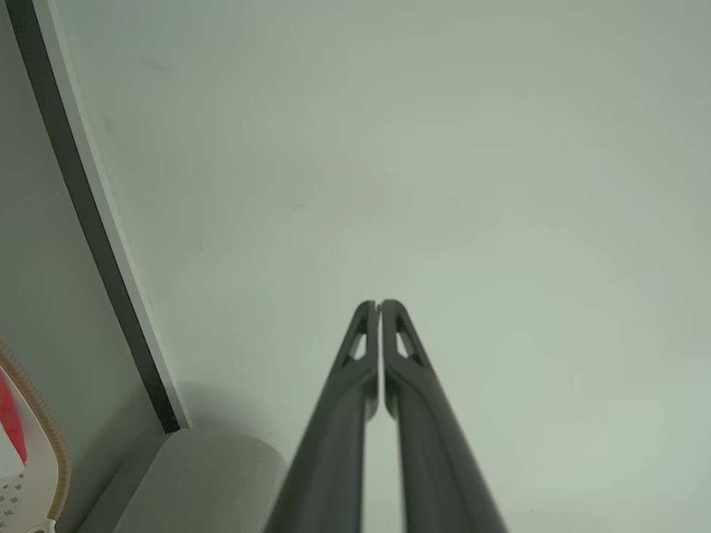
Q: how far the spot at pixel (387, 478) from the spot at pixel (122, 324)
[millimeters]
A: Somewhere around 701 millimeters.
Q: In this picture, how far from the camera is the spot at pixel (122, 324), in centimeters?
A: About 71.8 centimeters.
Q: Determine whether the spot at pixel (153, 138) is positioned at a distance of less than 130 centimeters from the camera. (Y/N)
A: Y
